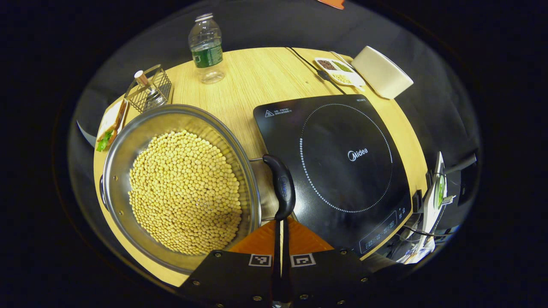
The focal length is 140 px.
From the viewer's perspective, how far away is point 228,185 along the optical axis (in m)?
0.17

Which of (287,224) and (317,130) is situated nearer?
(287,224)

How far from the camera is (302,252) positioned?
0.07 m

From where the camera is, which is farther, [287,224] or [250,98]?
[250,98]

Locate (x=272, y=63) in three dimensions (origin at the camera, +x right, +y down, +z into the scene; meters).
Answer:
(-0.002, -0.278, 0.286)

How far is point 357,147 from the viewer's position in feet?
0.56

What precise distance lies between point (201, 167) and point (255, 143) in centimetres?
9.1

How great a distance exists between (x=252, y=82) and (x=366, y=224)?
14.32 inches

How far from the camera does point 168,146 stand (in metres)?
0.18

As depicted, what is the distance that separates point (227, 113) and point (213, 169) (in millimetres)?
120

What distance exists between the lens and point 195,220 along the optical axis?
0.15 m

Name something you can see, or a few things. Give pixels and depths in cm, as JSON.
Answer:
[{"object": "bench", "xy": [261, 77], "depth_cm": 26.3}, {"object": "induction cooktop", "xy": [338, 167], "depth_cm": 16.1}]

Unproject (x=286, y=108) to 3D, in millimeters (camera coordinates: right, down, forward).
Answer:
(18, -75, 180)

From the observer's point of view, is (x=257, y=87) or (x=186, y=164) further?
(x=257, y=87)

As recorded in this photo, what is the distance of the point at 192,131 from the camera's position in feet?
0.59

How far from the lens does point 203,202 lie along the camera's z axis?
0.534ft

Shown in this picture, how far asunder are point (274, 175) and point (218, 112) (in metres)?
0.18

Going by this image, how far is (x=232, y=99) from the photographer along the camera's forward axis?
0.24m
